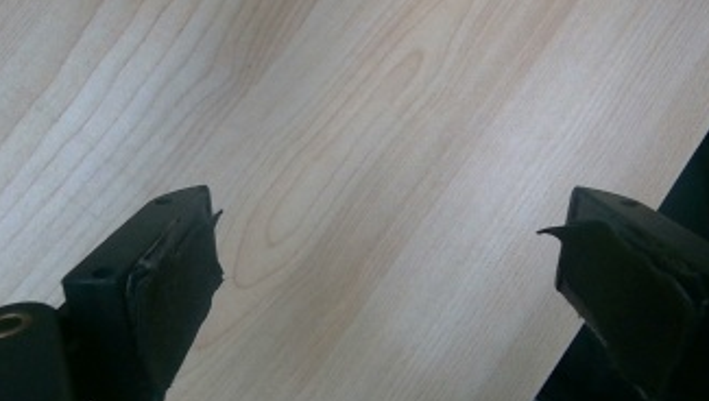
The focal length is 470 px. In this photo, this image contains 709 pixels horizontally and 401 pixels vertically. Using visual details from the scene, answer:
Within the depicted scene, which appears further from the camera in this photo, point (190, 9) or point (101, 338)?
point (190, 9)

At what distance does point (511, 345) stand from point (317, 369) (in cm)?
8.3

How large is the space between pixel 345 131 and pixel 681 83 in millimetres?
156

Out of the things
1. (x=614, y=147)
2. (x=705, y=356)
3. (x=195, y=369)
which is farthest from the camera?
(x=614, y=147)

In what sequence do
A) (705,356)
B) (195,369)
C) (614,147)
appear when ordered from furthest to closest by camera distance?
(614,147) > (195,369) > (705,356)

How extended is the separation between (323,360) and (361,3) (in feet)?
0.50

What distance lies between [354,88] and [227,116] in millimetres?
54

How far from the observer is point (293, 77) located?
0.655 ft

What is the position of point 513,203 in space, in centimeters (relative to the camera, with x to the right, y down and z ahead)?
(6.9, 0.2, 20.4)

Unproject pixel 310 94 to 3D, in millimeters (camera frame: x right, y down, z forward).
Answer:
(-18, -44, 200)

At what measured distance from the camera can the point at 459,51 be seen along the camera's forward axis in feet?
0.68

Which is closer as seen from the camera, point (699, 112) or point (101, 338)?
point (101, 338)

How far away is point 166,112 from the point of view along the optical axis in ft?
0.63

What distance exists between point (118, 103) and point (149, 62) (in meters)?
0.02

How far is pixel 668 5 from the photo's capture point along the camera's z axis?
221 mm

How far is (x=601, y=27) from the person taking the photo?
0.22m

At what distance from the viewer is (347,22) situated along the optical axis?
0.670ft

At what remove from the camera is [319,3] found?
0.20 metres

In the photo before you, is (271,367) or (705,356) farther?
(271,367)

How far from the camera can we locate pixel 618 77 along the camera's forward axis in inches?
8.46

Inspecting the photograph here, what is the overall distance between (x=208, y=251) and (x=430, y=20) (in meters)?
0.15

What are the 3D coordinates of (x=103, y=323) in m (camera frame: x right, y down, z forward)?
(-0.037, 0.018, 0.068)

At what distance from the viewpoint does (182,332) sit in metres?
0.08
